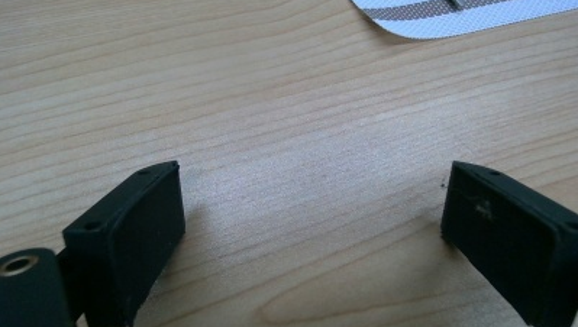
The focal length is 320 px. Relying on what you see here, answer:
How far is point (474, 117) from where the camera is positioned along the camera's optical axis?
124 mm

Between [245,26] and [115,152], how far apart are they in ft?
0.26

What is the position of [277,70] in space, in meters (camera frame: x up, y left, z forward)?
(0.040, 0.005, 0.133)

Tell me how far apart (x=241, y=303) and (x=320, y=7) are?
0.13 m

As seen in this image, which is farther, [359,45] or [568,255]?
[359,45]

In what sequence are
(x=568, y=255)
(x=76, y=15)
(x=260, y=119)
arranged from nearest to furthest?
(x=568, y=255) < (x=260, y=119) < (x=76, y=15)

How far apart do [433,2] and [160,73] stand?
133mm

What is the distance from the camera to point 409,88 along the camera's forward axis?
0.13m

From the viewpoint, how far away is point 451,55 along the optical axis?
0.14m

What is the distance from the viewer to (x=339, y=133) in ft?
0.39

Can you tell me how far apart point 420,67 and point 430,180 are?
5.3 centimetres

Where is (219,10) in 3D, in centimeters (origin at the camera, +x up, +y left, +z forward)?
(7.4, 3.4, 15.0)

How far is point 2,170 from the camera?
0.361 feet

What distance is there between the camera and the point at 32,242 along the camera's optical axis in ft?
0.33

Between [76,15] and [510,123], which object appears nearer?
[510,123]

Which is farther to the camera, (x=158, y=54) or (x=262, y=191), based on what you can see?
(x=158, y=54)

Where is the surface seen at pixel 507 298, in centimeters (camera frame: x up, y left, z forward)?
(-3.0, -4.8, 7.0)

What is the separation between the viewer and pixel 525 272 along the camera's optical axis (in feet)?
0.21

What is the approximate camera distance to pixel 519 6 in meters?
0.15

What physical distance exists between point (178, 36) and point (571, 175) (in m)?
0.17

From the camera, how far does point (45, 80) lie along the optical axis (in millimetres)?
129

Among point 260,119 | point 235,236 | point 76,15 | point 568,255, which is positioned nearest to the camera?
point 568,255

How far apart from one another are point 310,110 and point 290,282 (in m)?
0.06
